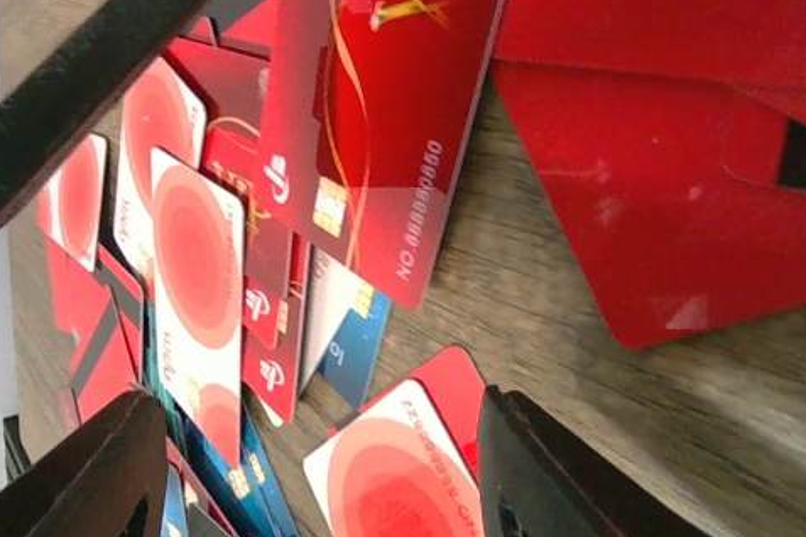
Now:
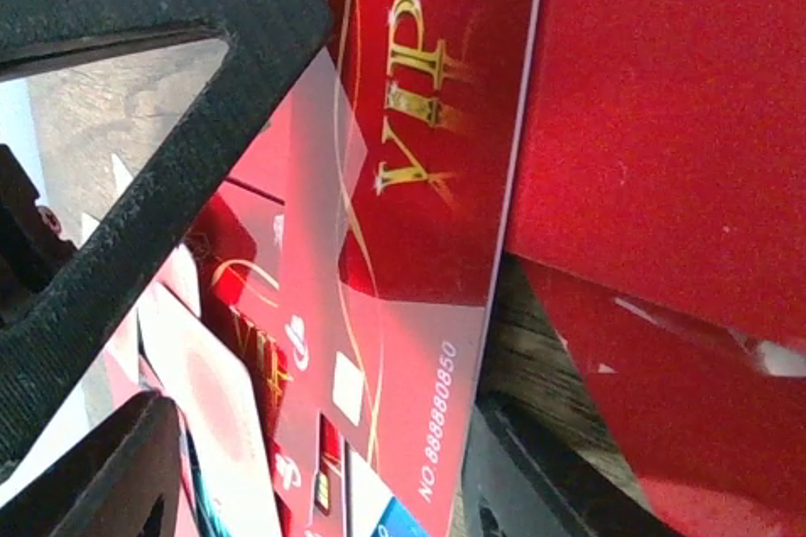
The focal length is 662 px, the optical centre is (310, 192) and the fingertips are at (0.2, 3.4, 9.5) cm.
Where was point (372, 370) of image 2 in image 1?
[356, 183]
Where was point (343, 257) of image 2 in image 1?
[333, 92]
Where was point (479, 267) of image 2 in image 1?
[469, 76]
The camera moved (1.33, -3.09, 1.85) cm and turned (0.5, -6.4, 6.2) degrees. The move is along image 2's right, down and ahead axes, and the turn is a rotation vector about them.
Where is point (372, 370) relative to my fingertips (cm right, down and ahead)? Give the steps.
In image 1: (356, 183)
Lens distortion: small
With the camera's turn undone = (356, 183) rotated by (-0.5, 6.4, -6.2) degrees = (430, 180)
Shift in y = 180 - 370 = -190 px
Pixels from centre = 180 - 192 = -12 px
Depth = (focal length * move down - pixels from centre * move ahead) / shift = (662 * (-3.09) - (-12) * 1.85) / (-190) = (-2045.58 - (-22.2)) / (-190) = -2023.38 / (-190) = 10.6 cm
Right of the camera = (x - centre x) * depth / focal length = (372 - 310) * 10.6 / 662 = 1.0 cm
Down from the camera = (y - centre y) * depth / focal length = (370 - 192) * 10.6 / 662 = 2.9 cm
From the fingertips = (right, down, depth) - fingertips = (1.0, 2.9, 10.6) - (0.2, 3.4, 9.5) = (0.8, -0.5, 1.1) cm
Between the fingers? maybe
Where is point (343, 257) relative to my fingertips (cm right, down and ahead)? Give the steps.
In image 1: (333, 92)
Lens distortion: small
With the camera's turn undone = (333, 92) rotated by (-0.5, 6.4, -6.2) degrees = (397, 91)
Shift in y = 91 - 257 = -166 px
Pixels from centre = 91 - 192 = -101 px
Depth = (focal length * move down - pixels from centre * move ahead) / shift = (662 * (-3.09) - (-101) * 1.85) / (-166) = (-2045.58 - (-186.85)) / (-166) = -1858.73 / (-166) = 11.2 cm
Right of the camera = (x - centre x) * depth / focal length = (343 - 310) * 11.2 / 662 = 0.6 cm
Down from the camera = (y - centre y) * depth / focal length = (257 - 192) * 11.2 / 662 = 1.1 cm
From the fingertips = (right, down, depth) - fingertips = (0.6, 1.1, 11.2) - (0.2, 3.4, 9.5) = (0.4, -2.3, 1.7) cm
Between the fingers? no
